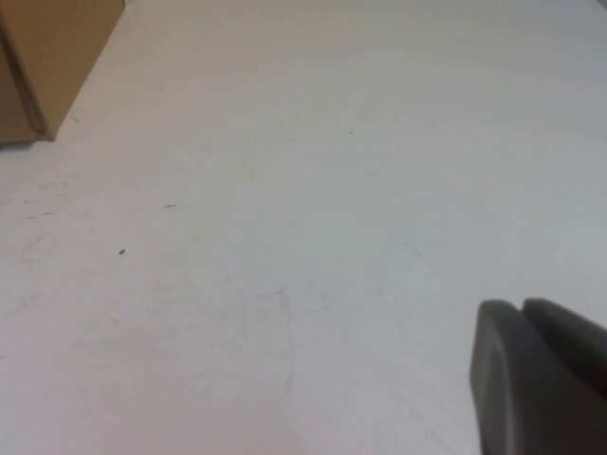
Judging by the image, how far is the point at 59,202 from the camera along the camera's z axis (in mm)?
375

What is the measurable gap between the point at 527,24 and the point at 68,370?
49.5 centimetres

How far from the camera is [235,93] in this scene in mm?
475

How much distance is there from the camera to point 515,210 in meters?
0.342

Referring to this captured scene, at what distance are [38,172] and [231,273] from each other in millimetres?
180

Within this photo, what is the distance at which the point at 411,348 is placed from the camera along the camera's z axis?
0.892ft

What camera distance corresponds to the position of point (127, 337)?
0.287 meters

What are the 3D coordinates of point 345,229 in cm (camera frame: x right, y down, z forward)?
(2.9, -0.2, 33.8)

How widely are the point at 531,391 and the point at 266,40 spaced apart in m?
0.524

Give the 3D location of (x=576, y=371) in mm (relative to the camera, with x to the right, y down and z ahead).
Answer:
(39, 19, 80)

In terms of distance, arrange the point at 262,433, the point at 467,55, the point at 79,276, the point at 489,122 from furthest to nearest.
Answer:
the point at 467,55 > the point at 489,122 > the point at 79,276 > the point at 262,433

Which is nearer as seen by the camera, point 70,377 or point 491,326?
point 491,326

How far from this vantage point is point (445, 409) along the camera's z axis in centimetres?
24.7

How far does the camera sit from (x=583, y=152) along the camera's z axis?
15.03 inches

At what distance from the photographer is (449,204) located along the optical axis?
35.1cm

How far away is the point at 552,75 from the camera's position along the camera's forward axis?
18.28 inches

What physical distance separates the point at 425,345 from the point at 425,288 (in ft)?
0.121

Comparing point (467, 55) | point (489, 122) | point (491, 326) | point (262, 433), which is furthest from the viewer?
point (467, 55)

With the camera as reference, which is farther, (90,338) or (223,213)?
(223,213)

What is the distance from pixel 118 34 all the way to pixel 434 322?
1.506 feet

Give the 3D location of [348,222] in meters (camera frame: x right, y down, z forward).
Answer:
(0.032, -0.007, 0.343)

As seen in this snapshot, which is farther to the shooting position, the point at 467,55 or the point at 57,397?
the point at 467,55

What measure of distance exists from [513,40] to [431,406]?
0.391m
